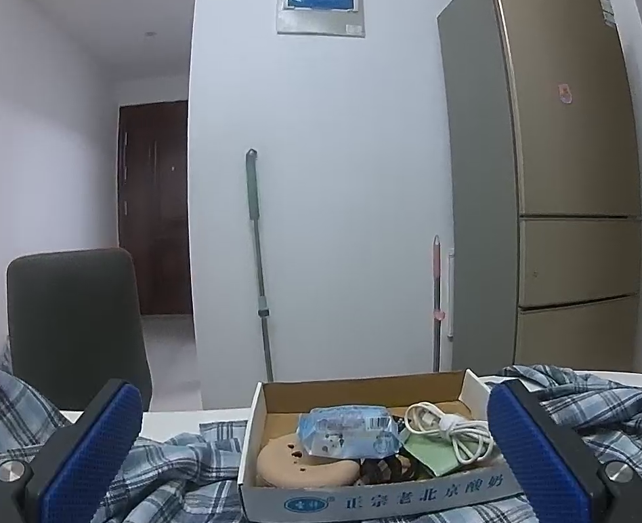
(1) From the camera, how far is the shallow cardboard box at x=371, y=499?
Solution: 27.1cm
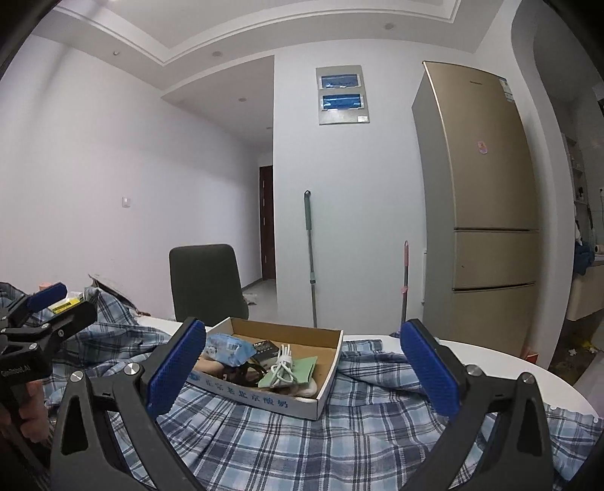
(2) From the camera, how far is the dark chair at x=206, y=281?
Solution: 110.7cm
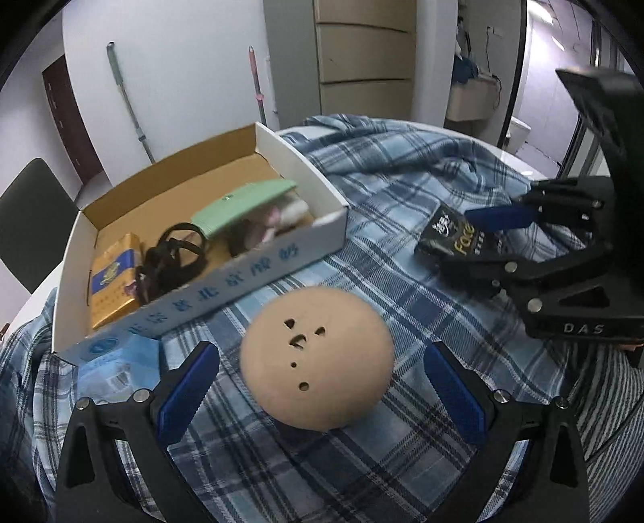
(3) From the camera, how far is the tan round cushion at x=318, y=358?
Solution: 12.2cm
